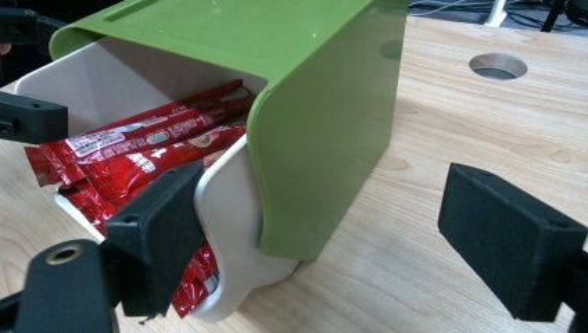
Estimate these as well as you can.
### How far back from the lens is the pale wooden tabletop @ (429, 139)?
0.244 meters

### Report the depth value at the white plastic drawer @ (232, 208).
0.091 meters

### Kindly provide the distance between the surface at (264, 122) and the surface at (22, 221).
0.268 meters

### Would you say the surface at (264, 122) is behind the surface at (459, 287), depth-wise, from the camera's view?
nope

### quick check: the surface at (266, 133) or the surface at (22, 221) closer to cam?
the surface at (266, 133)

### What's the z-distance of the surface at (235, 151) from the camera?
0.084 meters

### Can you tell me which is farther away, the surface at (395, 20) or the surface at (129, 301)?
the surface at (395, 20)

### Not the pixel distance, the real one: how far is the white plastic drawer @ (232, 208) from the pale wooden tabletop @ (429, 139)?
0.203 meters

